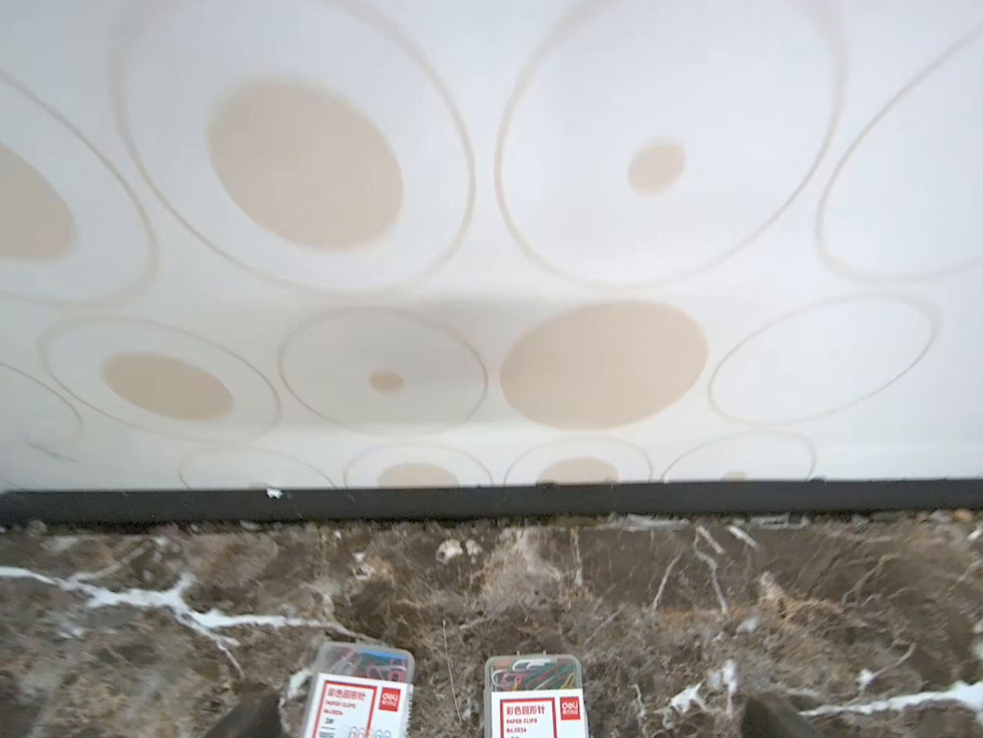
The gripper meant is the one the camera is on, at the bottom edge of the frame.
Q: Moving forward 8 cm along where it's aimed, does the hand stay short of the label at column 537, row 718?
A: Yes
Q: How much lateral travel brings the tool tip in line with the label at column 537, row 718? Tell me briefly.
A: Maybe 1.4 cm to the right.
